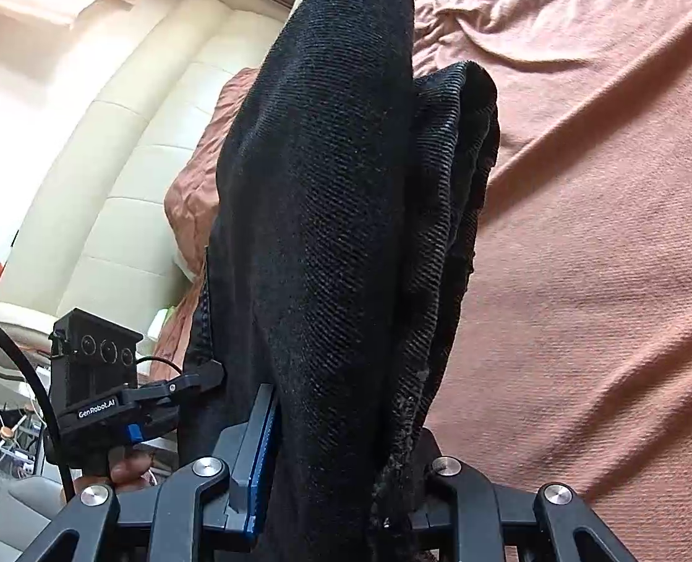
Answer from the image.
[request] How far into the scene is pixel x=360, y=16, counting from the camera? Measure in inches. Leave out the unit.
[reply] 2.9
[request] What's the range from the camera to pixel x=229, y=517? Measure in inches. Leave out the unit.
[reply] 2.6
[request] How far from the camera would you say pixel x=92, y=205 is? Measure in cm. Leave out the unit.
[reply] 100.7
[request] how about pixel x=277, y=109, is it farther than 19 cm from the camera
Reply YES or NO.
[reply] NO.
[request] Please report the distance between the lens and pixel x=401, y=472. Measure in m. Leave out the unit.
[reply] 0.076
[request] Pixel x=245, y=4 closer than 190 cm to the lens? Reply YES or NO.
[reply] YES.
